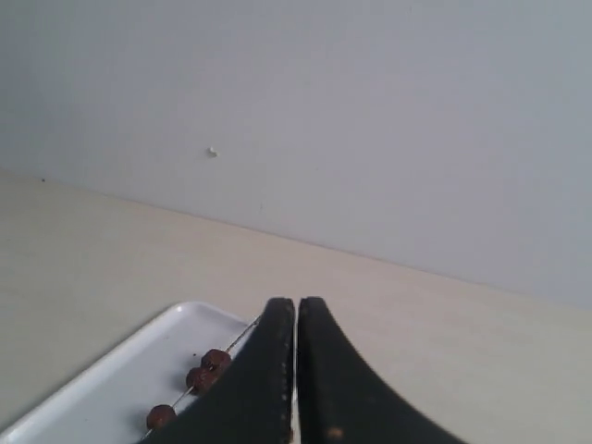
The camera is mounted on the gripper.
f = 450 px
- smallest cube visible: N.
- estimated depth of pixel (149, 235) (metres): 0.73
